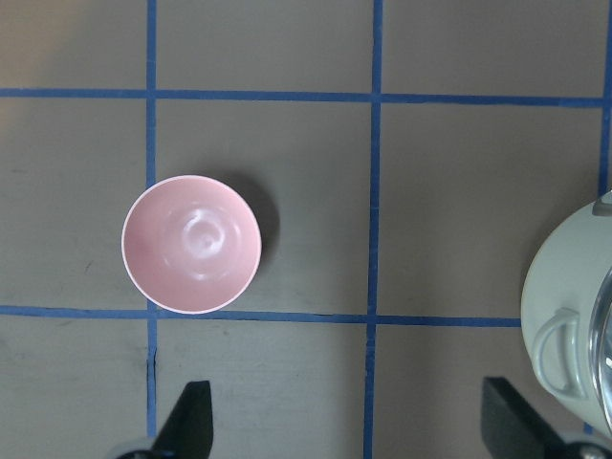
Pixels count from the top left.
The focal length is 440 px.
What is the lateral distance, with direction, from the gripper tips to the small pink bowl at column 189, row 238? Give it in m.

0.141 m left.

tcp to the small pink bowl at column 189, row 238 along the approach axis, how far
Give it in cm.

31.4 cm.

